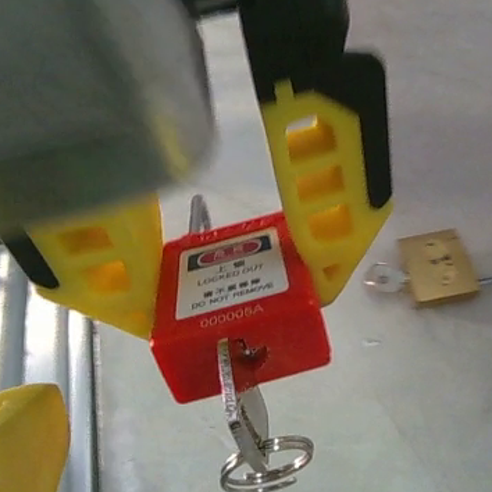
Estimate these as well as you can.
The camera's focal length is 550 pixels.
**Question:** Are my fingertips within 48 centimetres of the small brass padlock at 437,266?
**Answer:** yes

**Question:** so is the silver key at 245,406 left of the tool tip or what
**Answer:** yes

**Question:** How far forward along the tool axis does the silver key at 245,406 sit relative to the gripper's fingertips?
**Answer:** Estimated 0.7 inches.

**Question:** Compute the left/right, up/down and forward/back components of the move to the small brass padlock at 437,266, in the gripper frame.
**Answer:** You'd move 3.4 inches right, 4.3 inches down and 8.6 inches forward.

